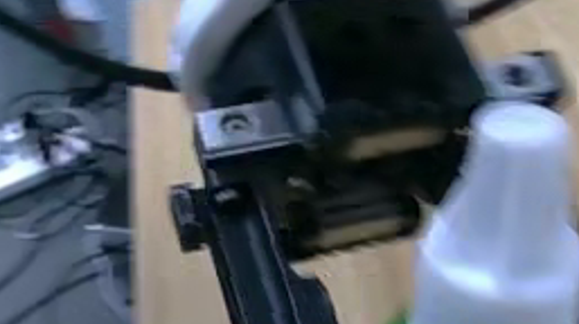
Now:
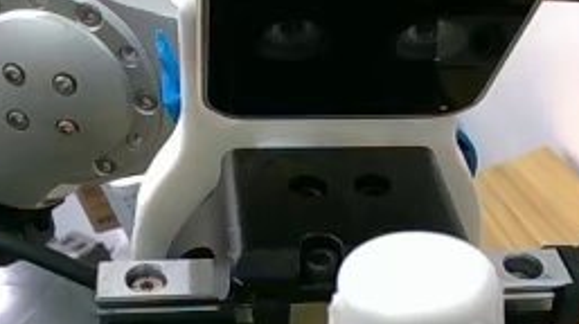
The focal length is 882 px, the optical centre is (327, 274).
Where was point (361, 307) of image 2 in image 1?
moved
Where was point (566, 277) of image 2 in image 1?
moved
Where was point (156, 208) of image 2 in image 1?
moved
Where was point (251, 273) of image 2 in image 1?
moved
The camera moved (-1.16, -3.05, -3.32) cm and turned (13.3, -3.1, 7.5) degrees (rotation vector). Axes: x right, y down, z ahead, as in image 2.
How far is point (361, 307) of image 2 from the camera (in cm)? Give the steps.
Same point in image 1: it moved, so can't triangulate
Depth ≈ 7.2 cm
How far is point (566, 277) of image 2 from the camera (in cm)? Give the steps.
Same point in image 1: it moved, so can't triangulate
Depth ≈ 14.6 cm
